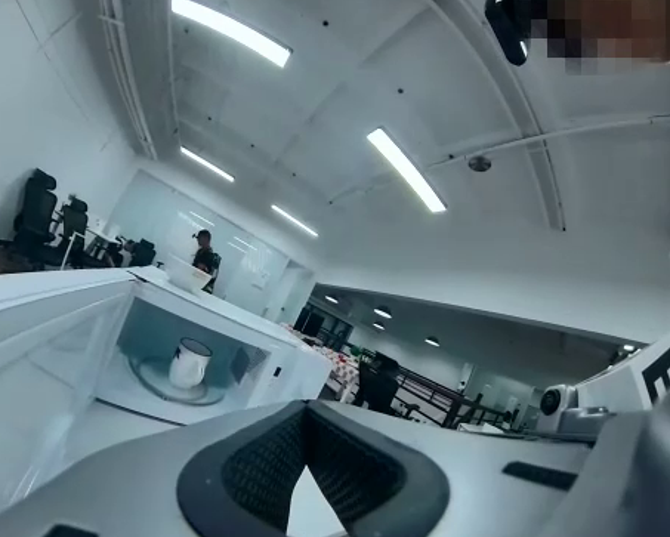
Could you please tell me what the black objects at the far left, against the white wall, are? They are black office chairs.
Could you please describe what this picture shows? A robot gripper's camera looks out over a bright indoor workspace, with an open white microwave holding a mug, office chairs and a person in the background.
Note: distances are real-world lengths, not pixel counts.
Determine the distance from the spot at pixel [451, 184] to the spot at pixel [311, 249]. Tell me briefly. It's about 3.74 m.
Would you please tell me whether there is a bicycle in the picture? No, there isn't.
How far is the spot at pixel [410, 153] located from the cup @ [191, 361]? Tell me briefly. It comes to 3.44 m.
Depth-wise, the cup @ [191, 361] or the spot at pixel [333, 275]: which comes first? Tell me briefly. Going with the cup @ [191, 361].
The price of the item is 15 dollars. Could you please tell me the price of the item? 15 dollars.
